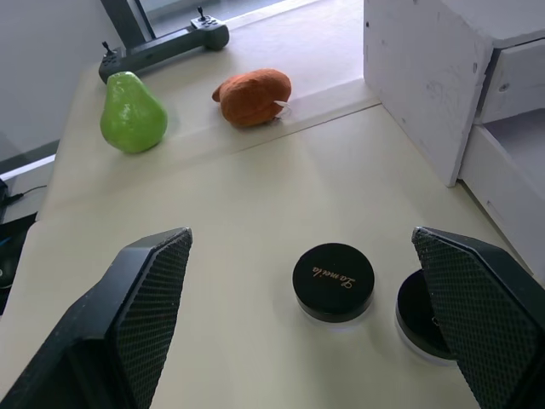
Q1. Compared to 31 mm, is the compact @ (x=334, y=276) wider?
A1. yep

